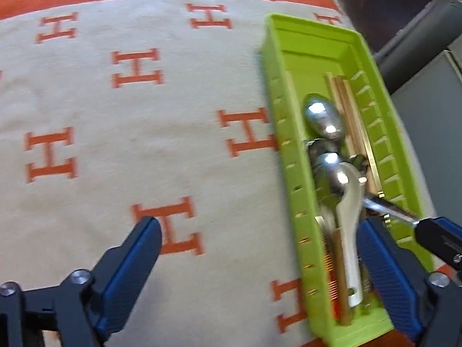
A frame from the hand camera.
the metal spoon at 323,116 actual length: 6.0 centimeters
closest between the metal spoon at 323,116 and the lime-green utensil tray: the metal spoon
